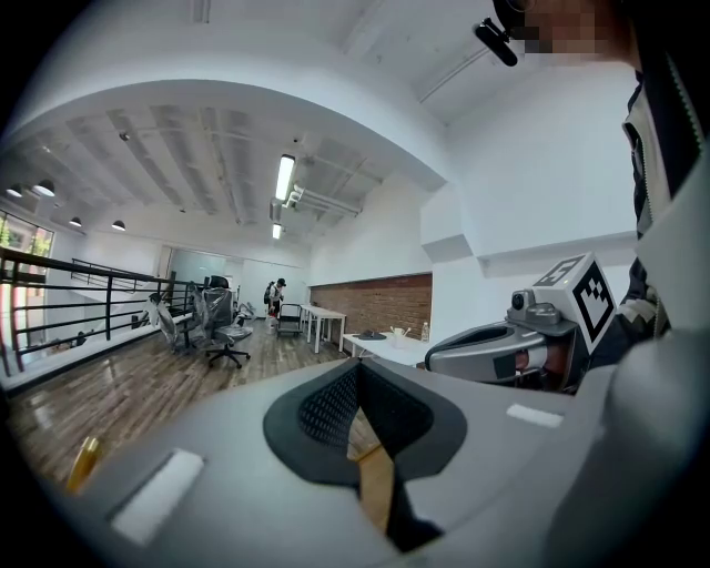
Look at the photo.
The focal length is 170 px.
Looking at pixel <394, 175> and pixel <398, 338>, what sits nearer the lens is pixel <398, 338>.
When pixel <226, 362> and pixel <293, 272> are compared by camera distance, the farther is pixel <293, 272>.
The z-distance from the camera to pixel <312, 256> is 19.5 feet.
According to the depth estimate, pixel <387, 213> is 7.7 feet from the camera.
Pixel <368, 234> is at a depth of 9.0 feet.
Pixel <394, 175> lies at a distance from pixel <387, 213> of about 2.1 feet.
